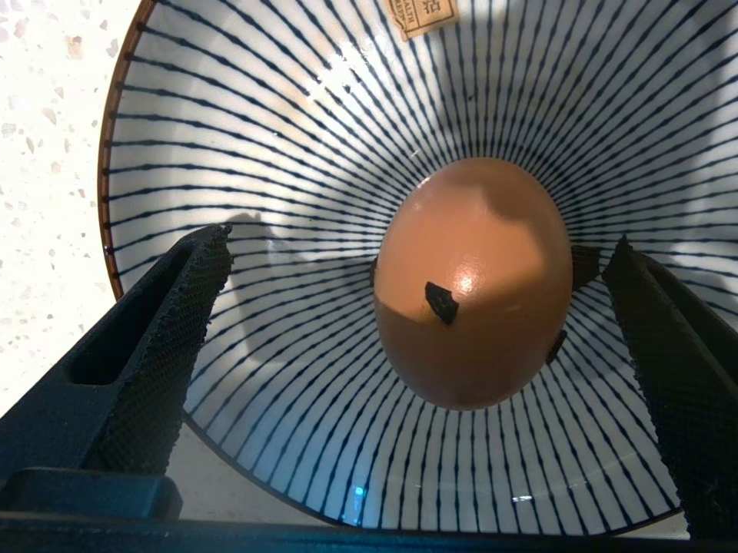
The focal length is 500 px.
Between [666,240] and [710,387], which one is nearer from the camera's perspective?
[710,387]

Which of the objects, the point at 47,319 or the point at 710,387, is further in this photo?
the point at 47,319

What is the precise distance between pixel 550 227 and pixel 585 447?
87mm

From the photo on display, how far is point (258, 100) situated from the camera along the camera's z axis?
4.71 inches

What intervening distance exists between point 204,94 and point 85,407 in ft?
0.242

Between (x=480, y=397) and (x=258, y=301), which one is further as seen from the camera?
(x=258, y=301)

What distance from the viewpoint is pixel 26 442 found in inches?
2.58

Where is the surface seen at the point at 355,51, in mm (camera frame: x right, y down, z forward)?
(-3, -53, 116)

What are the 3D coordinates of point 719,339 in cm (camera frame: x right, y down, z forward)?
(6.4, 1.2, 8.9)

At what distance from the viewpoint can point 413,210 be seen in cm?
10.1

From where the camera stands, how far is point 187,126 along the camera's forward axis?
4.56 inches

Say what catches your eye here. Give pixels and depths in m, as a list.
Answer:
- egg [473, 279]: 0.094 m

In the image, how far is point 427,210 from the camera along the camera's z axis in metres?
0.098

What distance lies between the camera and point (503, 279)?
9.4 centimetres

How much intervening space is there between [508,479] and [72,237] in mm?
152

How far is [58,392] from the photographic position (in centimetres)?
7.3

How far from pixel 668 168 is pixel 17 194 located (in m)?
0.177

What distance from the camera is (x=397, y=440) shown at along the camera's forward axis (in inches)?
6.23
